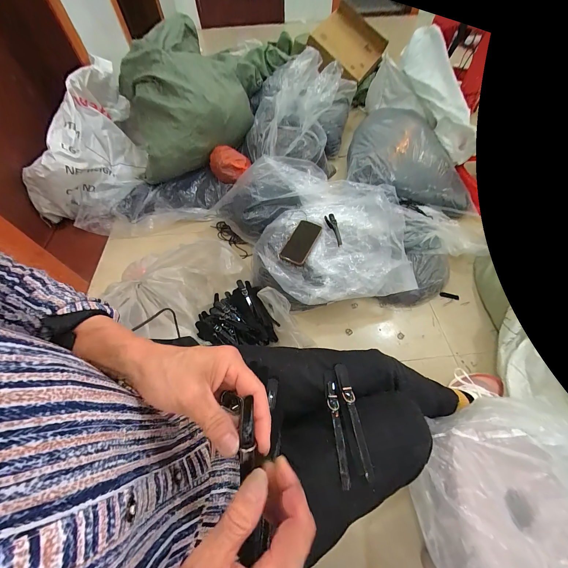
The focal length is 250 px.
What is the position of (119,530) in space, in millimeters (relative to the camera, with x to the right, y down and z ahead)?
(-99, 148, 150)

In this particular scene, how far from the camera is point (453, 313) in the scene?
84.8 cm

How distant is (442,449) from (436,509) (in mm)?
95

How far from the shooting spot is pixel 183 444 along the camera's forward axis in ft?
0.858

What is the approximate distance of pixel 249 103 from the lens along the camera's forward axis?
110.1 centimetres

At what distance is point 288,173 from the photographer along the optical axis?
0.985 meters

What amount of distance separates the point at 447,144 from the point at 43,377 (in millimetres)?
1605

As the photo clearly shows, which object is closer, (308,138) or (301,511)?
(301,511)

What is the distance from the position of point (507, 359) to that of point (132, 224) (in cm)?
134.9

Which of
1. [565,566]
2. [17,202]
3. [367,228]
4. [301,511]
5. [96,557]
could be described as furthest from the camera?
[17,202]

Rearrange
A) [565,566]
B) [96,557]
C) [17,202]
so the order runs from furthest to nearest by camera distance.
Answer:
[17,202], [565,566], [96,557]

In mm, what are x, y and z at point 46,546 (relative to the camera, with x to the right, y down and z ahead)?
(-112, 123, 117)

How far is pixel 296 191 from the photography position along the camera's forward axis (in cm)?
92.1

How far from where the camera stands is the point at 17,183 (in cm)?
91.7

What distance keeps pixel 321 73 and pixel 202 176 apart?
0.724 m

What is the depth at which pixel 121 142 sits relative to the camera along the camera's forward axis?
1005 millimetres

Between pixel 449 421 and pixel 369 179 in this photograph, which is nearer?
pixel 449 421

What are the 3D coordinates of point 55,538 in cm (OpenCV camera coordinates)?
(-11.1, 12.3, 12.0)

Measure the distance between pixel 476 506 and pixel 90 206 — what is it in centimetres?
142.0

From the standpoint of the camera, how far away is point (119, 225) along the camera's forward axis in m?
1.016

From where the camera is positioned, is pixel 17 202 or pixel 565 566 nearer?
pixel 565 566

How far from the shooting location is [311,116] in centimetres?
115.2

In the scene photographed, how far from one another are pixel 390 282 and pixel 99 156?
1.192 metres
